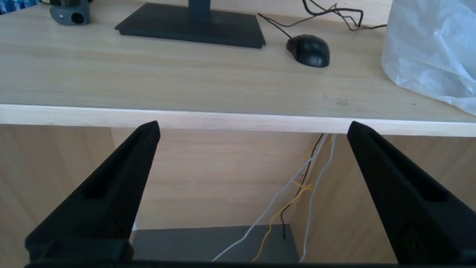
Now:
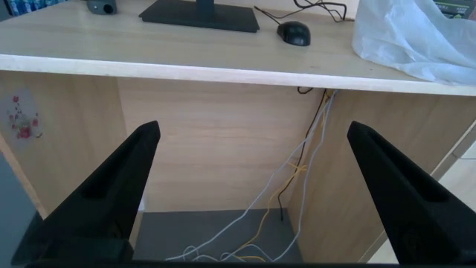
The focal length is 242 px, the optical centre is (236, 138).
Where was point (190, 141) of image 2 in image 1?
[185, 158]
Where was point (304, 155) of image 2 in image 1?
[310, 171]
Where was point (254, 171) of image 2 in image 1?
[256, 188]
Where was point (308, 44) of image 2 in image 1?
[326, 64]
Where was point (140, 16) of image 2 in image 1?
[116, 28]
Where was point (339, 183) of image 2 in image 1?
[351, 207]
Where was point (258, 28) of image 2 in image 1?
[264, 43]
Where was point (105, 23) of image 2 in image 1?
[75, 37]
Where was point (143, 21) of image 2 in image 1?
[121, 34]
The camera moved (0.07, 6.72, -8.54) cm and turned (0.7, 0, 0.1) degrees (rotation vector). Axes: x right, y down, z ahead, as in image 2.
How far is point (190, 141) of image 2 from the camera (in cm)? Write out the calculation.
In image 1: (185, 158)
Lens distortion: small
Corrected for the turn = (185, 158) rotated by (-0.7, 0, -0.1) degrees = (185, 161)
Disparity in y = 161 - 141 = 20 px
Pixels from centre = 161 - 138 = 23 px
Depth = (focal length * move down - pixels from centre * move ahead) / disparity = (242 * 6.72 - 23 * (-8.54)) / 20 = (1626.24 - (-196.42)) / 20 = 1822.66 / 20 = 91.1 cm
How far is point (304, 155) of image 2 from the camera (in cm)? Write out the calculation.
In image 1: (310, 171)
Lens distortion: small
Corrected for the turn = (310, 171) rotated by (-0.7, 0, -0.1) degrees = (310, 174)
Disparity in y = 174 - 155 = 19 px
Pixels from centre = 174 - 138 = 36 px
Depth = (focal length * move down - pixels from centre * move ahead) / disparity = (242 * 6.72 - 36 * (-8.54)) / 19 = (1626.24 - (-307.44)) / 19 = 1933.68 / 19 = 101.8 cm
